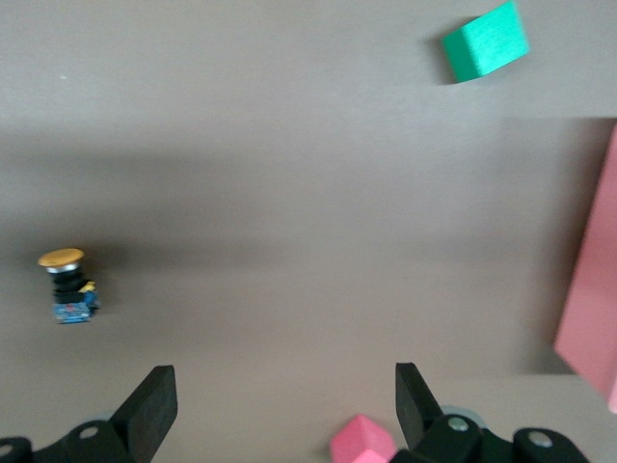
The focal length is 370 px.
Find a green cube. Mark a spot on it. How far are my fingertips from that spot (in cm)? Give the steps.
Where the fingertips would meet: pixel (286, 368), depth: about 16.4 cm
Green cube: pixel (489, 42), depth: about 33.7 cm
Ahead = object depth - fingertip depth = 33.7 - 16.4 = 17.3 cm
Right of the fingertips: about 17.4 cm
Down from the fingertips: about -23.3 cm
Total distance = sqrt(ahead^2 + right^2 + down^2) = sqrt(17.3^2 + 17.4^2 + (-23.3)^2) = 33.8 cm
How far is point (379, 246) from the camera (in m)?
0.44
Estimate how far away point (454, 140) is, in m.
0.41
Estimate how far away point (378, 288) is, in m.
0.45
